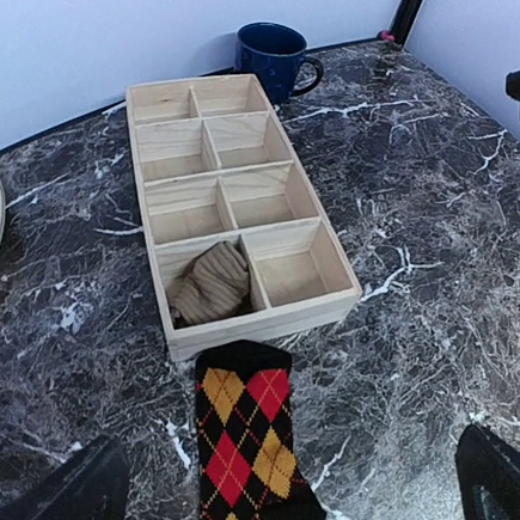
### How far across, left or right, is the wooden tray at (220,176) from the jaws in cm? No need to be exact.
6 centimetres to the left

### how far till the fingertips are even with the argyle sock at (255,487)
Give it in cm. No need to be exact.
About 11 centimetres

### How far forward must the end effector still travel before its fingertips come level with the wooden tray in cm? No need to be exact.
About 31 centimetres

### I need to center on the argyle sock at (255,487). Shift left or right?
Left

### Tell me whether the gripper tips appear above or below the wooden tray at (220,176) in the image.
Below

